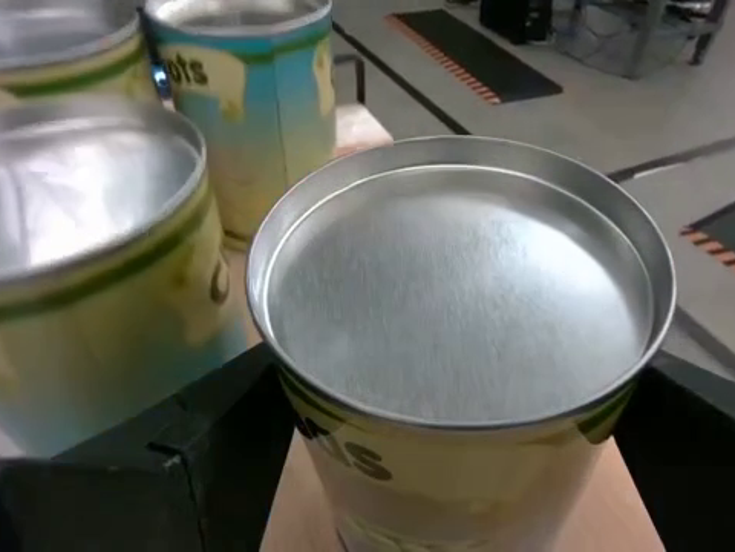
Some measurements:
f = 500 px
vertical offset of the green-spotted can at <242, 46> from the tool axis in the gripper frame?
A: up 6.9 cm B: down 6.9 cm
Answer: A
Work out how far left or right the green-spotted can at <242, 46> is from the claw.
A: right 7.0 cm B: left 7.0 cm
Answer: B
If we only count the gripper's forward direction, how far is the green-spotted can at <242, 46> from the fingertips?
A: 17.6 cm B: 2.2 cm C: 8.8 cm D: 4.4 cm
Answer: C
